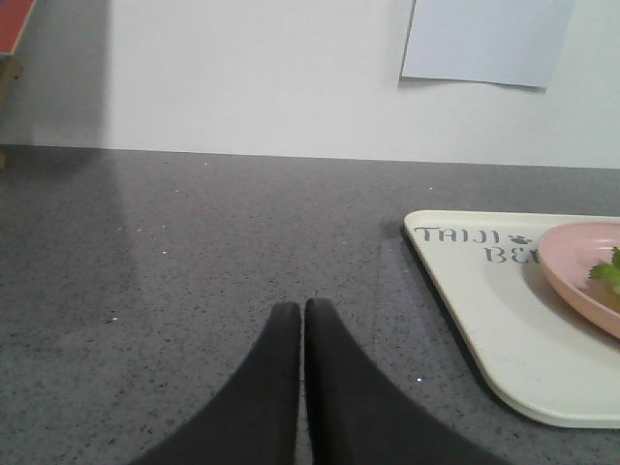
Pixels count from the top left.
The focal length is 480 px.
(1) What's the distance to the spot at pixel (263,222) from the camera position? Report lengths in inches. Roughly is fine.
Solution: 18 in.
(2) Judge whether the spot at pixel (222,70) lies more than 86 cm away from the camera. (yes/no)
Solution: No.
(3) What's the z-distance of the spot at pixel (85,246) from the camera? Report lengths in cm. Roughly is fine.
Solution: 39 cm.
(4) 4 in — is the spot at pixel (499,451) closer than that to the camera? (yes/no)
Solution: No.
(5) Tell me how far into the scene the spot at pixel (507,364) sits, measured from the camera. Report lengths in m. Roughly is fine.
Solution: 0.28 m.
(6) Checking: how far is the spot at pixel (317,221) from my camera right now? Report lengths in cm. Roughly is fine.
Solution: 47 cm.
